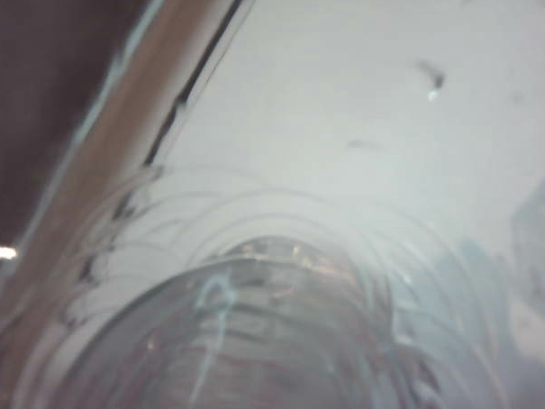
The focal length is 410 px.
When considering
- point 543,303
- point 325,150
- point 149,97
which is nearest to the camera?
point 543,303

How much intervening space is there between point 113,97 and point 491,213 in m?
0.395

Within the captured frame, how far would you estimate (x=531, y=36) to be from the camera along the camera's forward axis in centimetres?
18.7

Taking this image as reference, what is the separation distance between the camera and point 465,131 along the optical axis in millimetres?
192

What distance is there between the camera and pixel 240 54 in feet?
1.072

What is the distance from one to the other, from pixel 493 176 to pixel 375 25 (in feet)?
0.410

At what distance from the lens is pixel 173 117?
1.175 feet

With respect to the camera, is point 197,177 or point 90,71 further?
point 90,71

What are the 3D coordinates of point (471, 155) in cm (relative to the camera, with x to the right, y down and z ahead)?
(9.2, -2.3, 18.7)

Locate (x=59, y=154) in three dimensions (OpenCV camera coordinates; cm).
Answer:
(-22.5, -5.3, 44.3)

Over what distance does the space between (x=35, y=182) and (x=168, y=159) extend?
18.7 cm

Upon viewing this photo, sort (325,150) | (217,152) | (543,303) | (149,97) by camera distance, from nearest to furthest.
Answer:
1. (543,303)
2. (325,150)
3. (217,152)
4. (149,97)

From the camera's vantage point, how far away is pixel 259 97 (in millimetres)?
295

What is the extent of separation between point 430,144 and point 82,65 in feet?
1.176

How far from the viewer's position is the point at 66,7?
0.382 m

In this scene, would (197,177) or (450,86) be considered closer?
(450,86)

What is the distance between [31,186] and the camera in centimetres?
43.6

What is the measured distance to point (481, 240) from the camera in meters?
0.173

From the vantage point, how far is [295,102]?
10.67 inches

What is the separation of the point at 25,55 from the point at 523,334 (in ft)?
1.410

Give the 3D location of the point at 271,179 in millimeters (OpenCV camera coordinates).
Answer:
(-1, -16, 263)

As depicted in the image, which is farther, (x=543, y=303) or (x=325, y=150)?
(x=325, y=150)
